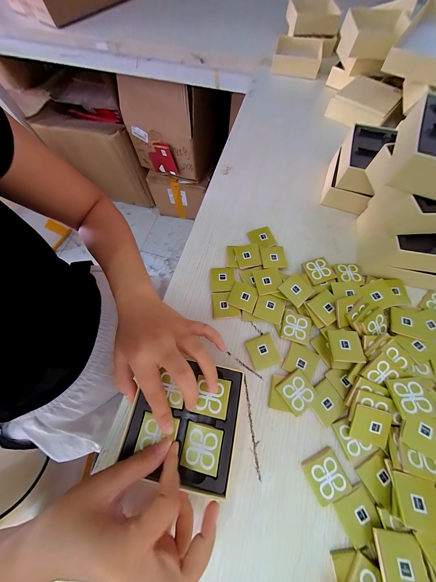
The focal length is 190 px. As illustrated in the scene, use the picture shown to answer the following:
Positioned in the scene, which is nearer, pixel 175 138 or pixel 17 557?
pixel 17 557

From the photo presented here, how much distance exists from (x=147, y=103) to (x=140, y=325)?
0.938 meters

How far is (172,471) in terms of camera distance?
0.519 ft

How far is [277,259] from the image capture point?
27.0cm

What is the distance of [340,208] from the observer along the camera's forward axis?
309 mm

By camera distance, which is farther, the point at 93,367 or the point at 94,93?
the point at 94,93

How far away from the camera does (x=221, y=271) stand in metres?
0.270

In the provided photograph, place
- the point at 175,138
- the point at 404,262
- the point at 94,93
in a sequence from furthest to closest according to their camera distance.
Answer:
the point at 94,93
the point at 175,138
the point at 404,262

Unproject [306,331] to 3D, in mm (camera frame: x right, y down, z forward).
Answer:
(112, 51, 236)

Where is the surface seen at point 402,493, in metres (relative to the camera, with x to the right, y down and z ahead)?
(0.171, 0.188, 0.173)

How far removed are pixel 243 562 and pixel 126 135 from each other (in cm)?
128.7

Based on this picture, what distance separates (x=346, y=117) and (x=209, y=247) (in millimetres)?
404

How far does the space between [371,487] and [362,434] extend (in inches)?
1.82

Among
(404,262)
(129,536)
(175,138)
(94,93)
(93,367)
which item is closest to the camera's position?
(129,536)

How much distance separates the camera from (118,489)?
148 millimetres

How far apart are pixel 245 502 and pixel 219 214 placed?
0.358m

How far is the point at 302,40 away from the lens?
481mm

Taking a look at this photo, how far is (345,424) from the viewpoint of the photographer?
0.669ft

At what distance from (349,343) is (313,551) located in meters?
0.195

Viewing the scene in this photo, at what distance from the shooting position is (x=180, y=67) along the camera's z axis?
0.528 m

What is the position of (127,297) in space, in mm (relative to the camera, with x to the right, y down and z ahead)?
(-111, 8, 227)

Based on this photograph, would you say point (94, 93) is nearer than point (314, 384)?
No

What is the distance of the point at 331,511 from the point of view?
18.1 cm
